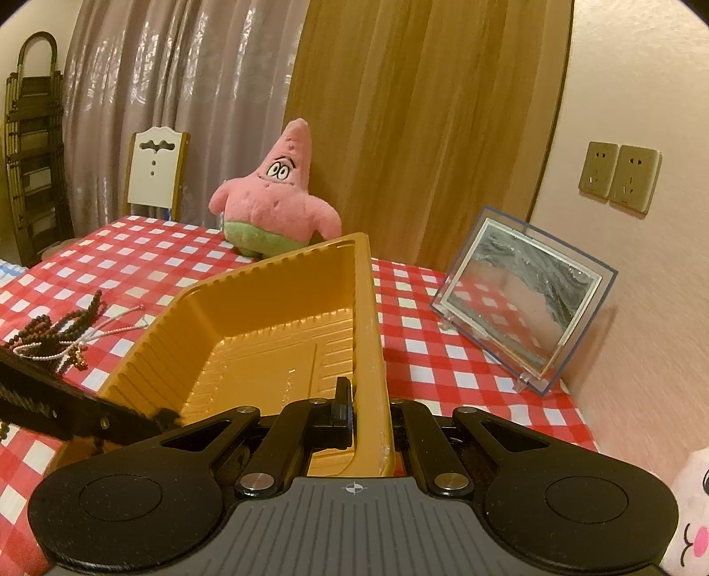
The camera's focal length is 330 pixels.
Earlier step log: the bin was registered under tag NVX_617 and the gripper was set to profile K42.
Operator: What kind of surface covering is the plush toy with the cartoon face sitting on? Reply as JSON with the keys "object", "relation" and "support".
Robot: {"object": "plush toy", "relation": "on", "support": "red and white checked tablecloth"}
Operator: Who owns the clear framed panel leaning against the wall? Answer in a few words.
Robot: Can't tell from the photo.
Operator: Camera-to-yellow ribbed plastic tray at (x=248, y=310) range?
Robot: 0.299 metres.
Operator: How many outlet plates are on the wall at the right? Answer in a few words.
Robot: Two outlet plates.
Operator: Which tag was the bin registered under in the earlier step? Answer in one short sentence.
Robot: The bin was registered under tag NVX_617.
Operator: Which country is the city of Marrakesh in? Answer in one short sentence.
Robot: Marrakesh is in Morocco.
